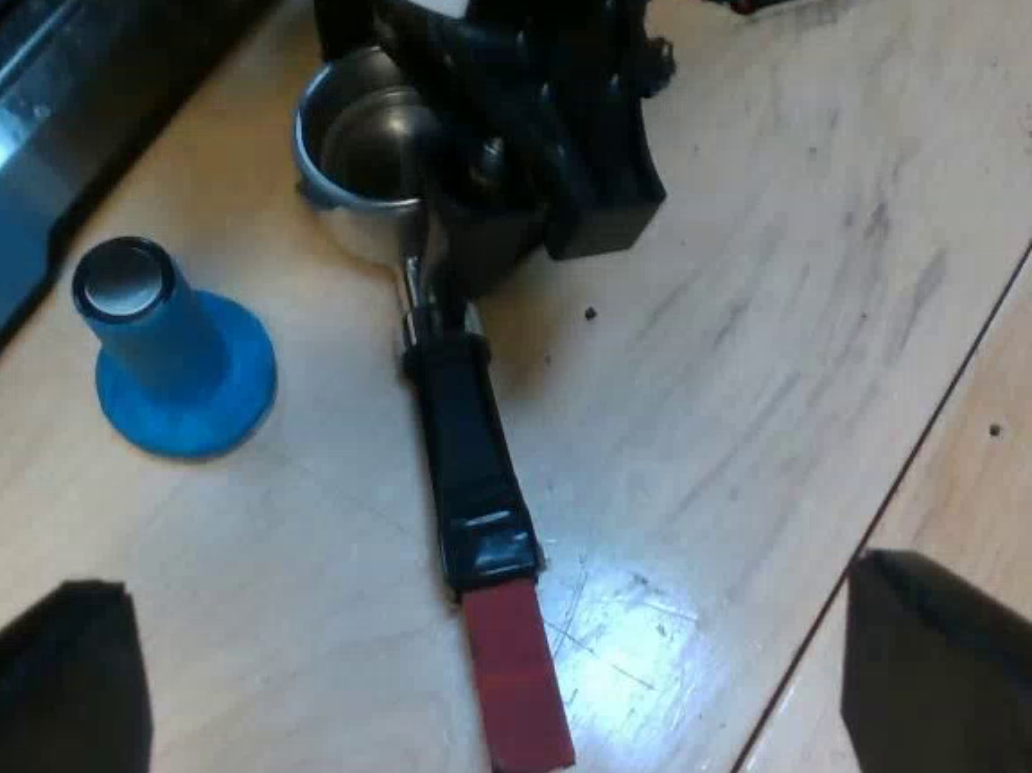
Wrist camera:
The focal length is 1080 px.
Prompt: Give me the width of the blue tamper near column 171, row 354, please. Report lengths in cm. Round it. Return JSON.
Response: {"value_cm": 5}

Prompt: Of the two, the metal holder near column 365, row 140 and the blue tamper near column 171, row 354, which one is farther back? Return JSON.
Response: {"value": "metal holder"}

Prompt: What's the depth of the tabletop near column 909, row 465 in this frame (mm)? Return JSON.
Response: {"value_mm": 313}

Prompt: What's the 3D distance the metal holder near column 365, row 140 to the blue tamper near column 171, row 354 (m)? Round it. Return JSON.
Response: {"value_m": 0.10}

